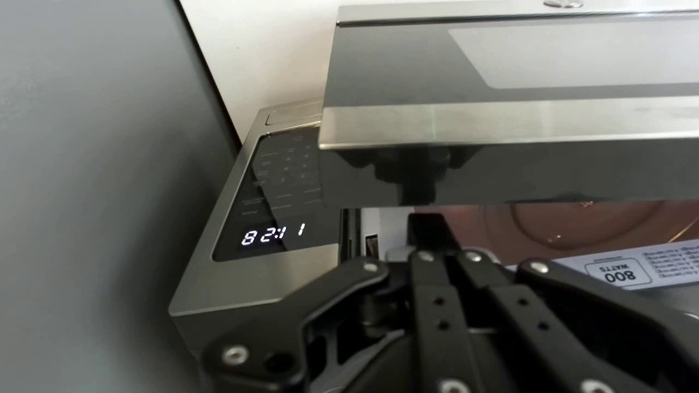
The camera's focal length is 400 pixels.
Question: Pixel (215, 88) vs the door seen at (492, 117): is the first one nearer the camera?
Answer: no

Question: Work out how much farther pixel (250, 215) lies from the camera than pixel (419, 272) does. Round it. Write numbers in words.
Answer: sixteen centimetres

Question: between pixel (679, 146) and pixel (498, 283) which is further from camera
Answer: pixel (679, 146)

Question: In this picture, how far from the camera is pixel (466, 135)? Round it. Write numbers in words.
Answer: sixteen centimetres

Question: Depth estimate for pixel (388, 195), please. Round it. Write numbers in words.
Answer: seventeen centimetres

